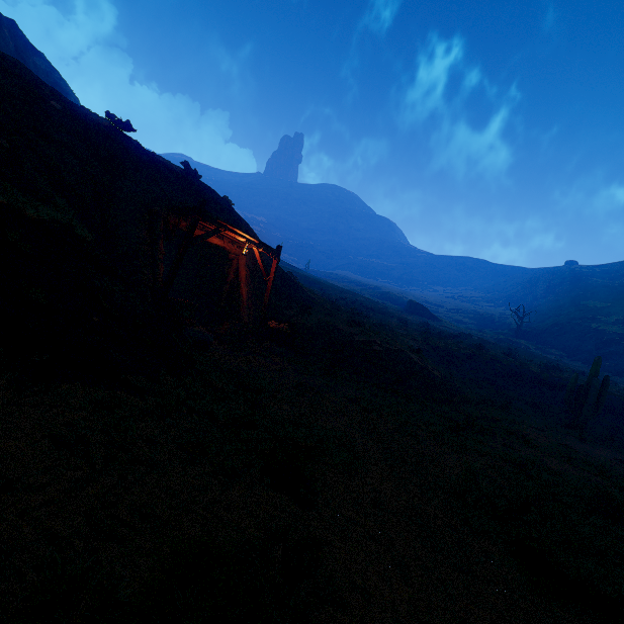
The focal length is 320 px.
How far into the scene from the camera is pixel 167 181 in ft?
50.6

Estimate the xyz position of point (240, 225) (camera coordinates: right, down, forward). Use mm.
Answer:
(-4265, -5148, 19015)

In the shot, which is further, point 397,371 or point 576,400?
point 576,400

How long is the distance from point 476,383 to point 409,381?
10220mm

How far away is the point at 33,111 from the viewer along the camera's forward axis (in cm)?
1089

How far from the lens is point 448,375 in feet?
70.5

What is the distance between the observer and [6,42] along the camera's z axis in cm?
2991

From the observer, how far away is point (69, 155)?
10836 millimetres

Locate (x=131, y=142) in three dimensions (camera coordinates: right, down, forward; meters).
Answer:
(-8.48, -7.99, 15.10)

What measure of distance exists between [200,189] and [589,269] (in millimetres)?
94967

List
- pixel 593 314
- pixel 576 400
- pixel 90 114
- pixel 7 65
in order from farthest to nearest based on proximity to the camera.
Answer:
pixel 593 314 → pixel 576 400 → pixel 90 114 → pixel 7 65

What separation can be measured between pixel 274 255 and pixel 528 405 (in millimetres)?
19451

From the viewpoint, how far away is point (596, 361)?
17293 millimetres

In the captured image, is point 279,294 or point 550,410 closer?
point 279,294

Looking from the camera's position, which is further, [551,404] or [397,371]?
[551,404]

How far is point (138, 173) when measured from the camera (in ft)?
44.4

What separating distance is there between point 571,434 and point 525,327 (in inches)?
2125

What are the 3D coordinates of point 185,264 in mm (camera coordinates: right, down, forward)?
(-7509, -2832, 19123)

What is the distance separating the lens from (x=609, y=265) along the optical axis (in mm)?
77934

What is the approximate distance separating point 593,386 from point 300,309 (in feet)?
51.8

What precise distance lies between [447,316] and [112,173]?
66.8m

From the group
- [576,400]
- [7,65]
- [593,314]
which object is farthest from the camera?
[593,314]

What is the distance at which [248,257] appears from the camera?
17.7m
